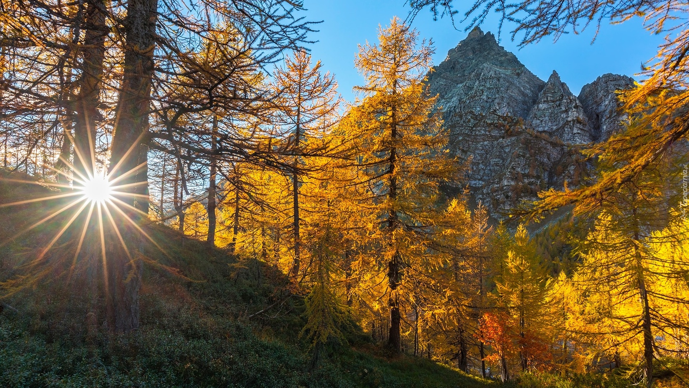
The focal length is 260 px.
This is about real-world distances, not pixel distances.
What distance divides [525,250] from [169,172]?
24614 mm

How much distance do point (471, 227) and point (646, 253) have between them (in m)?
8.35

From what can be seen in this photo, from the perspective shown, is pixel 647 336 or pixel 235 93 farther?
pixel 647 336

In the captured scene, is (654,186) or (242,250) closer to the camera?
(654,186)

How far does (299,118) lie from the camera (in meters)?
13.1

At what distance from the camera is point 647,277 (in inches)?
374

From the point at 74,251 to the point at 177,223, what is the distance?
40.3 ft

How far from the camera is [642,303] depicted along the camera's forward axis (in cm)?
952

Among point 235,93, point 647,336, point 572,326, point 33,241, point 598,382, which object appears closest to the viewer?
point 235,93

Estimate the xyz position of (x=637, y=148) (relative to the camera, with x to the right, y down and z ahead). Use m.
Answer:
(4.48, -0.69, 4.01)

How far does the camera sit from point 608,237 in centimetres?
1023

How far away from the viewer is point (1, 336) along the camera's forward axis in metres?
3.77

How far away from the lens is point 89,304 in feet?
17.6

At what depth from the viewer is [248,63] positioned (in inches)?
138

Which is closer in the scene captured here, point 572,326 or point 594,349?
point 594,349

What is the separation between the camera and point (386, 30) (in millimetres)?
10859

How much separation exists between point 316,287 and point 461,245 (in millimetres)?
13391

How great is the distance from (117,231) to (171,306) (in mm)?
3636

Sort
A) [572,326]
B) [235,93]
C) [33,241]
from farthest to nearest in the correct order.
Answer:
[572,326] → [33,241] → [235,93]

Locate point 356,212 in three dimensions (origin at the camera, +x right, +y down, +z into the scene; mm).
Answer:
(487, 748, 10602)

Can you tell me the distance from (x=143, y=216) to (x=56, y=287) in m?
3.74

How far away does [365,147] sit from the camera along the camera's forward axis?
10430 millimetres

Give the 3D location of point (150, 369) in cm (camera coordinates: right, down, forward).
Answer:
(-318, 287, 429)
